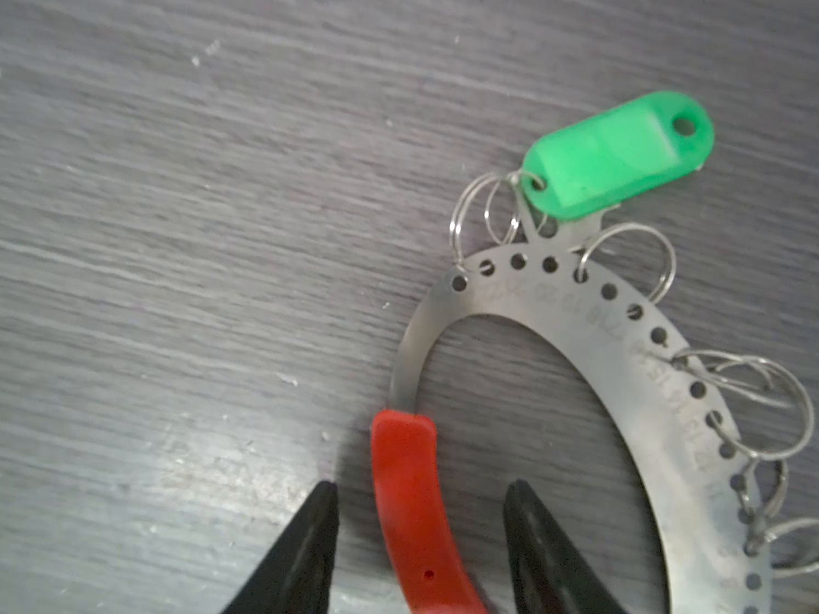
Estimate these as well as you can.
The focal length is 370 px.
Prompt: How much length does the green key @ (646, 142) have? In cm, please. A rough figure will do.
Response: Approx. 5 centimeters.

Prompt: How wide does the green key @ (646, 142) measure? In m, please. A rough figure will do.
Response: Approx. 0.02 meters.

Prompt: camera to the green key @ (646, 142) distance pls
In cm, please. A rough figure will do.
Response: Approx. 9 centimeters.

